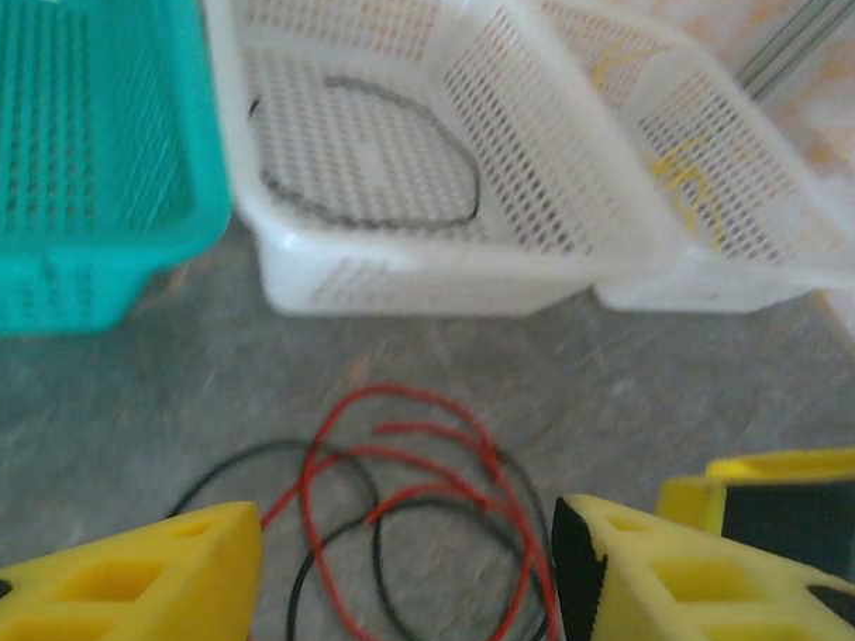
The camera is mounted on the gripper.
approach-axis distance from the jaw tips to the teal basket at pixel (90, 179): 24.7 cm.
approach-axis distance from the jaw tips to the white basket at pixel (566, 221): 31.3 cm.
shift to point the jaws at the teal basket at pixel (90, 179): 18.2 cm to the left, 0.8 cm up.
the white basket at pixel (566, 221) horizontal side vs hand: Right.
